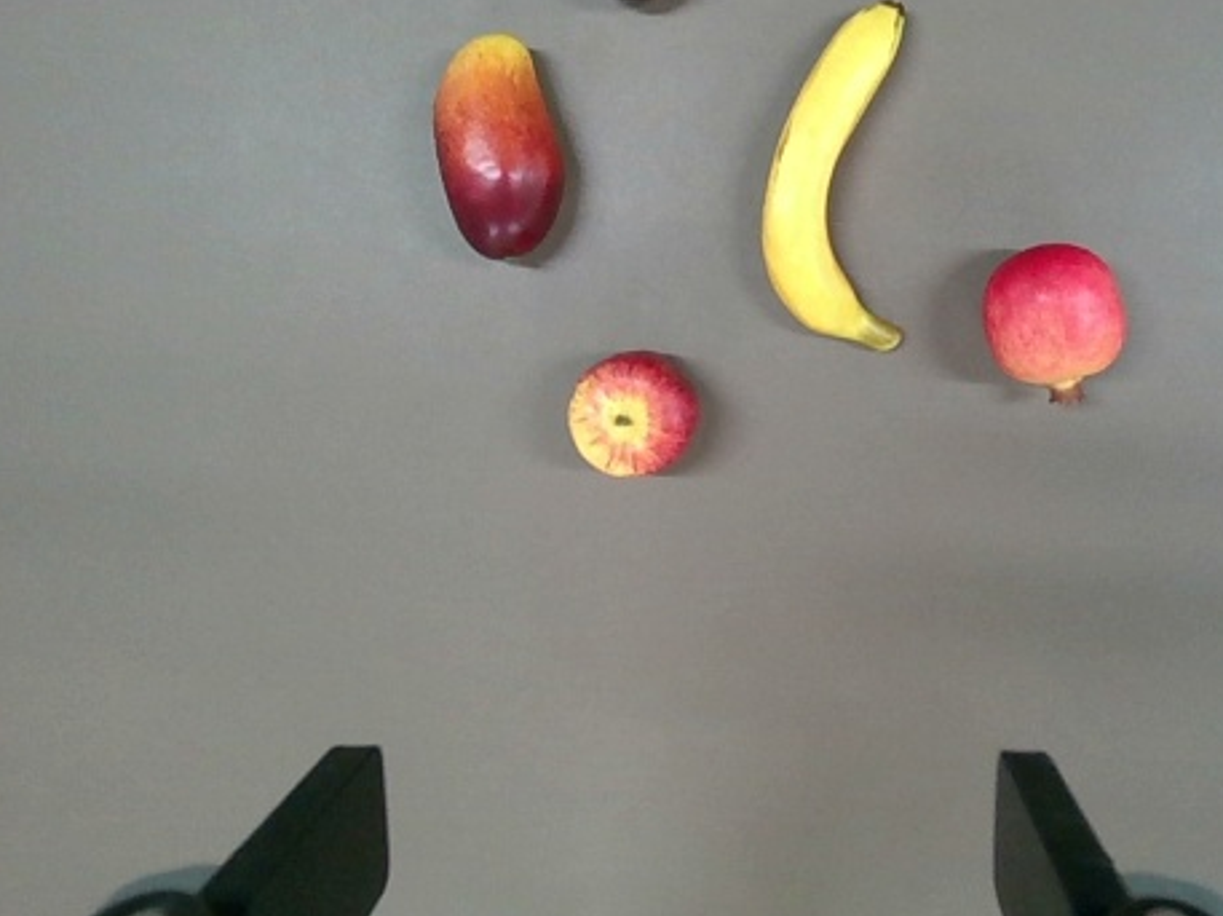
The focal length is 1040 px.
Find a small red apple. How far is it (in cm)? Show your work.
Location: (635, 403)
Opposite edges: (587, 459), (678, 368)
Apparent size = sqrt((678 - 587)^2 + (459 - 368)^2) = 129 px
Physical size ≈ 7.0 cm
Depth = focal length * physical size / apparent size = 1040 * 7.0 / 129 = 56.4 cm
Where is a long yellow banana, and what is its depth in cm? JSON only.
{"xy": [849, 68], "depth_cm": 56.2}
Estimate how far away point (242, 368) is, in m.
0.633
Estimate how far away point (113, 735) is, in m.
0.669
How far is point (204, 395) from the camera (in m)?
0.636
